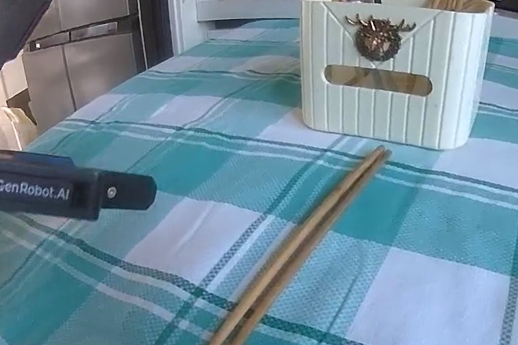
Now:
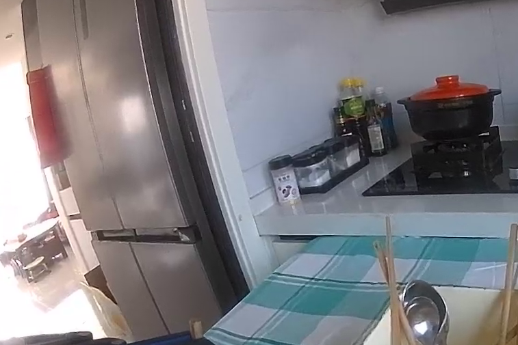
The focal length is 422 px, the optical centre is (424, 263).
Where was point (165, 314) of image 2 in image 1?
hidden
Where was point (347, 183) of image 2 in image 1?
out of view
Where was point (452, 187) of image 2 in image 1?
out of view
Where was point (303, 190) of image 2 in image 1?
out of view
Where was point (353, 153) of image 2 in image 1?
out of view
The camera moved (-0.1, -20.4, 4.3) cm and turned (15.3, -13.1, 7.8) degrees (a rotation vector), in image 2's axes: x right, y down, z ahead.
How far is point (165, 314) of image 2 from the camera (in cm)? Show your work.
Match in image 1: hidden, so can't triangulate
Depth: about 125.0 cm
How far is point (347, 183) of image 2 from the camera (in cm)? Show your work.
Match in image 1: out of view, so can't triangulate
Depth: about 102.1 cm
